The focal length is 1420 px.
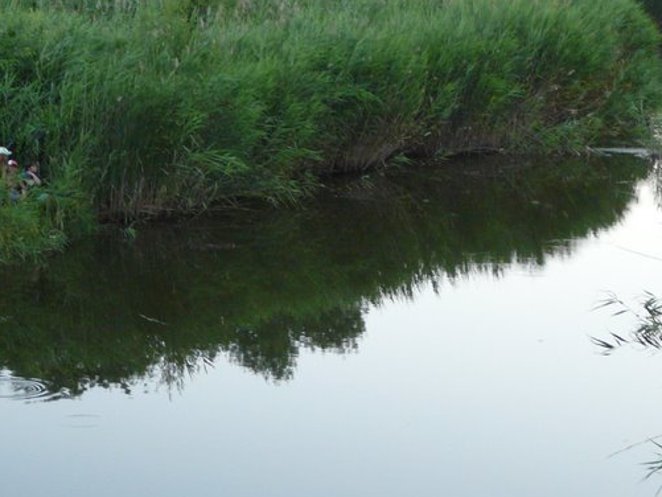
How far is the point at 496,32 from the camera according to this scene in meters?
13.5

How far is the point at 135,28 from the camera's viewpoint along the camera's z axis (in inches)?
419

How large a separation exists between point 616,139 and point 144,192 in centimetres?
663

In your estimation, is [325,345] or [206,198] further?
[206,198]

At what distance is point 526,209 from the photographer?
37.8 feet

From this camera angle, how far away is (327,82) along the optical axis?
11308 millimetres

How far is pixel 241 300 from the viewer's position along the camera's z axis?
336 inches

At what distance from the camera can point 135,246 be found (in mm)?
9501

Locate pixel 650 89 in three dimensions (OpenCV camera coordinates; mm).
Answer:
(3583, -1785, 15921)

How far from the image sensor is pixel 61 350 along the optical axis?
24.4ft

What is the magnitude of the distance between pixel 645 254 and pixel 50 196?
13.6 feet

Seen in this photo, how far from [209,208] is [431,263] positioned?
189 centimetres

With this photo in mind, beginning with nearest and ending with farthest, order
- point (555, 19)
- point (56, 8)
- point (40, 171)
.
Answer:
point (40, 171)
point (56, 8)
point (555, 19)

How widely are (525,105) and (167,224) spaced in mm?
5028

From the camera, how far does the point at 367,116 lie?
39.7 feet

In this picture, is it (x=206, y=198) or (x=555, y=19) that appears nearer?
(x=206, y=198)

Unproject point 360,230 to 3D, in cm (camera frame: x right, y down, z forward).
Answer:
(22, -13, 1053)

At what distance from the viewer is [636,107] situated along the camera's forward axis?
15426 millimetres

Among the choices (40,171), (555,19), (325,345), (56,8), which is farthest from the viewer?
(555,19)

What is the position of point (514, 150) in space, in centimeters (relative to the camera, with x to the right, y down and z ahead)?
(180, -97, 1392)

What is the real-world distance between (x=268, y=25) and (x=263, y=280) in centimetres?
352

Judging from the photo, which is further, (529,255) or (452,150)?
(452,150)

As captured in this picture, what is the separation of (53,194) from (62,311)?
1.51 meters
